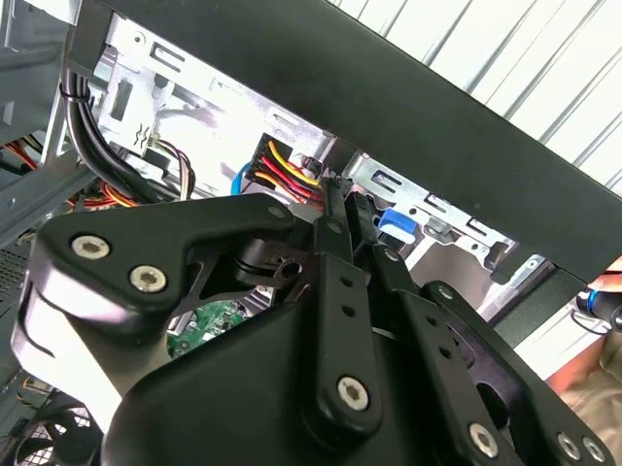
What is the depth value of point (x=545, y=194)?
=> 147 mm
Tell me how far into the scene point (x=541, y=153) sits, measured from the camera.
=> 140 mm
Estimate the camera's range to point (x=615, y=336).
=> 584 mm
